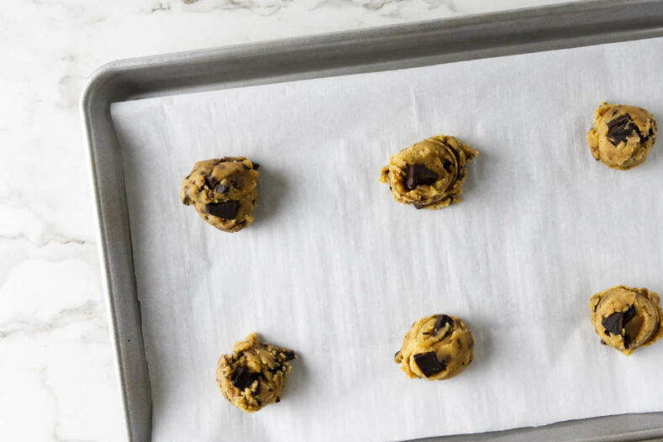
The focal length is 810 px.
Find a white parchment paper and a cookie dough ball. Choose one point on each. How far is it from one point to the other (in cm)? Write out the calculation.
White parchment paper: pixel (434, 258), depth ≈ 51.6 cm
Cookie dough ball: pixel (428, 172), depth ≈ 49.1 cm
Offset across the image ≈ 5.2 cm
Depth offset = 51.6 − 49.1 = 2.5 cm
Straight-line distance = √(offset across the image² + depth offset²) = √(5.2² + 2.5²) = 5.8 cm
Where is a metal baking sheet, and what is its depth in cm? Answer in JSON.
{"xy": [423, 55], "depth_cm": 51.9}
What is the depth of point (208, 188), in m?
0.491
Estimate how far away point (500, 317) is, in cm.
51.7
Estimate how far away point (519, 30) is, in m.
0.512
